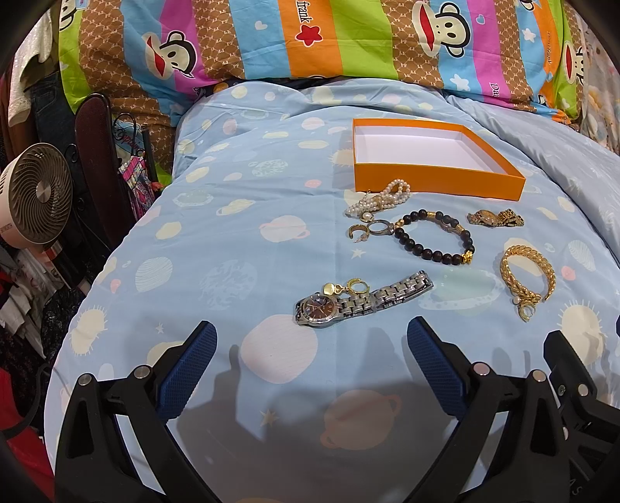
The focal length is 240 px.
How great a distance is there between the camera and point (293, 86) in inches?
21.88

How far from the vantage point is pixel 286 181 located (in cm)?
28.1

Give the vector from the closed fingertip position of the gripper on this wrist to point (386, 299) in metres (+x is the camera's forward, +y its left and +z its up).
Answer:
(0.013, -0.048, 0.005)

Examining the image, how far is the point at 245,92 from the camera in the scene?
530 mm

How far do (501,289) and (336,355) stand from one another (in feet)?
0.421

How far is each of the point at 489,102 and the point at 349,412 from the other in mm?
856

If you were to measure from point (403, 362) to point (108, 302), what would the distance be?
0.884ft

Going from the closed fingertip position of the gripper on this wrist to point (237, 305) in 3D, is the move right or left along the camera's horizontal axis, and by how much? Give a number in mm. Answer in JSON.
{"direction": "left", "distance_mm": 51}

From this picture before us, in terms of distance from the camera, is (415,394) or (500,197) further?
(500,197)

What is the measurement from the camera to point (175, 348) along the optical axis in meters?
0.082

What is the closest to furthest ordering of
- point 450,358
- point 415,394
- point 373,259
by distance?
point 450,358, point 415,394, point 373,259

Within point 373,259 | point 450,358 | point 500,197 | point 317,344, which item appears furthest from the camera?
point 500,197

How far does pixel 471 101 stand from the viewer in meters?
0.449

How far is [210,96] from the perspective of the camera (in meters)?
0.539

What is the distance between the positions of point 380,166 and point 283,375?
195 mm

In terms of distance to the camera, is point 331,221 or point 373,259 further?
point 331,221

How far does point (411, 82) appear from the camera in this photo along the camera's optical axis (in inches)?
19.00

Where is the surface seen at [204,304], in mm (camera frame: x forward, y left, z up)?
(166, 81, -40)

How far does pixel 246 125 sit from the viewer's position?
546 millimetres

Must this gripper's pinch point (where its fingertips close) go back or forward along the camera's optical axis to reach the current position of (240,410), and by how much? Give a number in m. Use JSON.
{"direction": "back", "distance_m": 0.023}

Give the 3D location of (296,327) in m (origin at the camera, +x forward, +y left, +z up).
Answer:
(0.143, 0.008, -0.047)

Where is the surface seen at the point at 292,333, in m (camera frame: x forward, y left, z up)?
(0.140, 0.011, -0.051)

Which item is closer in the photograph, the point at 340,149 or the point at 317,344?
the point at 317,344

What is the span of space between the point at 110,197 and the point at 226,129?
35.9 centimetres

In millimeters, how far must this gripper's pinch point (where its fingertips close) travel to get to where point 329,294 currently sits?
30

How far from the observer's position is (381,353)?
122 millimetres

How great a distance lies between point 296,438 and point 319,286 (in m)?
0.100
